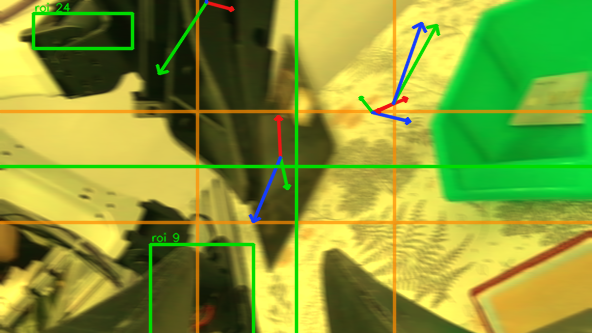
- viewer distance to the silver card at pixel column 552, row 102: 15 in.
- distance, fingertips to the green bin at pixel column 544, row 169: 10 in.
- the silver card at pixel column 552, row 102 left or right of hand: Right.
